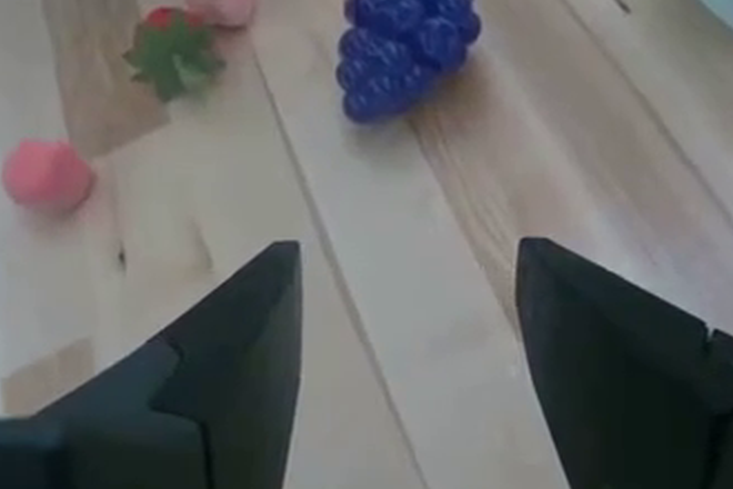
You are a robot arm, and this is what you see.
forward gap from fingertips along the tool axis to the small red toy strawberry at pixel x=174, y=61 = 19 centimeters.
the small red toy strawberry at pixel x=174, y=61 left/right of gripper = Left.
